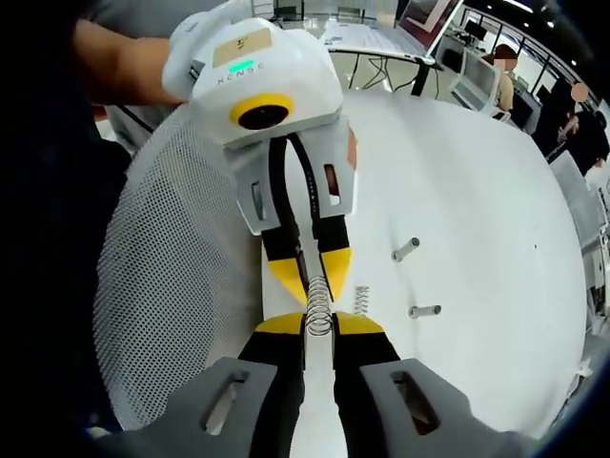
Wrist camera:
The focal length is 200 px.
1. Ranking pixel (390, 178) and pixel (443, 333) by distance from the camera, which comes out farther?
pixel (390, 178)
2. Between pixel (312, 255) and pixel (169, 168), what's the distance (cm)?
20.4
3. Nearer to camera: pixel (373, 188), or pixel (174, 280)?
pixel (174, 280)
4. Not the pixel distance, the real one: how far is pixel (390, 178) from pixel (373, 188) (cm)?
4.1
5. what is distance of pixel (312, 255) to the camera
(Unit: cm)
26.3
6. Depth-wise, how much farther is pixel (244, 243) than pixel (169, 168) (cm)?
11.0
7. how far between pixel (244, 243) and pixel (443, 333)
(Unit: cm)
31.2
